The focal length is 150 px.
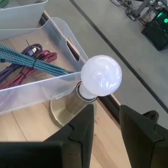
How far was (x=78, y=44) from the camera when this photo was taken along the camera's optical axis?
0.914 feet

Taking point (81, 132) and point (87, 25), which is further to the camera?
point (87, 25)

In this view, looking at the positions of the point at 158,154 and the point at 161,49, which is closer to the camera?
the point at 158,154

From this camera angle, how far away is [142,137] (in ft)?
0.218

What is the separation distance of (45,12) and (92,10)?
2.114m

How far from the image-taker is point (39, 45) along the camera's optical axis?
328 mm

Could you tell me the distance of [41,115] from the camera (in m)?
0.283

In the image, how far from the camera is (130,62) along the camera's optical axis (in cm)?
199.4

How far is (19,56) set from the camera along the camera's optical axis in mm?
280

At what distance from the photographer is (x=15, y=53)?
10.99 inches

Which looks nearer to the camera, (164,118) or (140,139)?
(140,139)

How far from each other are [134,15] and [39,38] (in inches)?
112.28

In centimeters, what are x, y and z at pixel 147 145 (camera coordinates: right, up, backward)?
(2.7, -2.6, -6.2)

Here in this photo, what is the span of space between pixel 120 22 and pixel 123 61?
34.98 inches

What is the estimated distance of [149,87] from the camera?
1.873m

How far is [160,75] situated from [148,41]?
736 millimetres

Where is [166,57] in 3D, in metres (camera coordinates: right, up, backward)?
(1.399, 0.456, -2.492)

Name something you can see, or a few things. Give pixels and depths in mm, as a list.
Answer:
- white bulb lamp [101, 76]: 199 mm
